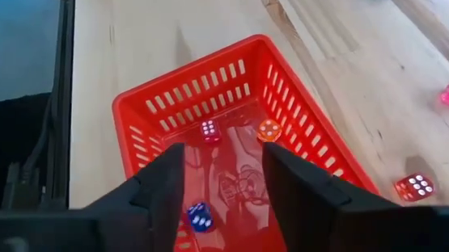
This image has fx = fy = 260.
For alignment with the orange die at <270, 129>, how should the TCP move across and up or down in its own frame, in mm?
Right by 38mm / down by 26mm.
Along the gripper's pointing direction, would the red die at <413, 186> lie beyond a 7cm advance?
No.
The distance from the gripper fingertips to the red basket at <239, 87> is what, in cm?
10cm.
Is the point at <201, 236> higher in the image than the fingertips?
No.
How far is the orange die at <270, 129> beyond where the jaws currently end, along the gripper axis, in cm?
7cm.
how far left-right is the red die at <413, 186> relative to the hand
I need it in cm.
Right by 12cm.
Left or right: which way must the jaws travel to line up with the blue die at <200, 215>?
Left.
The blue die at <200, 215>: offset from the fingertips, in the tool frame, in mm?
Left by 13mm / down by 76mm / forward by 45mm.
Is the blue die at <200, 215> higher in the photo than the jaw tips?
No.
